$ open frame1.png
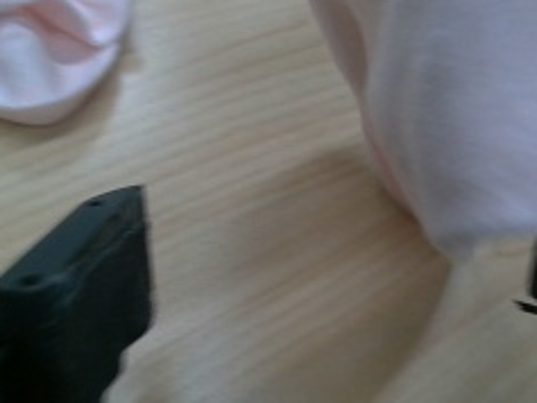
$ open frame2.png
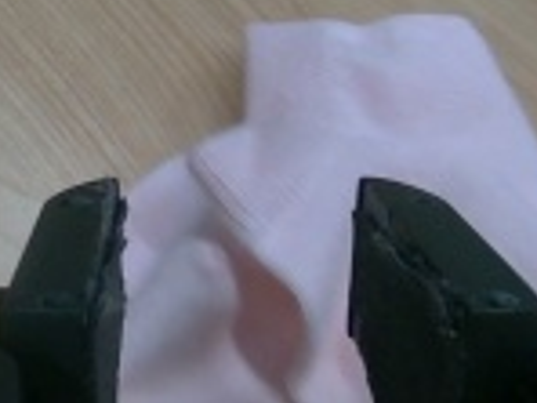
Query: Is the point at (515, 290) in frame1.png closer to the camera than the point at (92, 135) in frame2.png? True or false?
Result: true
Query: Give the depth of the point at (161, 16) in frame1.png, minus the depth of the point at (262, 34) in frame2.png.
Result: 3.4 cm
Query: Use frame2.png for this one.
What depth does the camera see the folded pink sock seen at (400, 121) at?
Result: ~16.2 cm
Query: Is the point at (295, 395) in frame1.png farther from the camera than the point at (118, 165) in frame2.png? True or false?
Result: false
